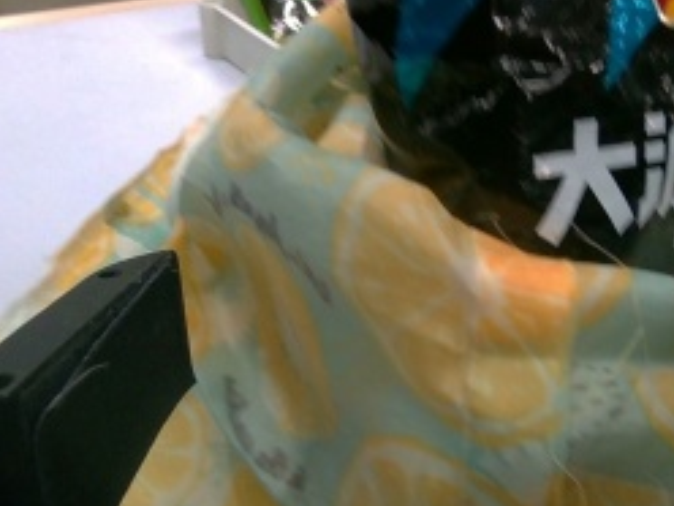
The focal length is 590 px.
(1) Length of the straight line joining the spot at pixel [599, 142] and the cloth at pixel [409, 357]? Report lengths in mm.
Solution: 53 mm
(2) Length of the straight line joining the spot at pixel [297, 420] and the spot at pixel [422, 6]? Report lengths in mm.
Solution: 85 mm
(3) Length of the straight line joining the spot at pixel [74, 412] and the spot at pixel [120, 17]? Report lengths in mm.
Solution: 440 mm
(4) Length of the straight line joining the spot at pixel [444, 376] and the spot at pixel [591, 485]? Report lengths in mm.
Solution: 27 mm
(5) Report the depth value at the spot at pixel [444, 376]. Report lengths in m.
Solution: 0.087 m
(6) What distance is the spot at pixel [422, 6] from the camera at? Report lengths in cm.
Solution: 10.2 cm
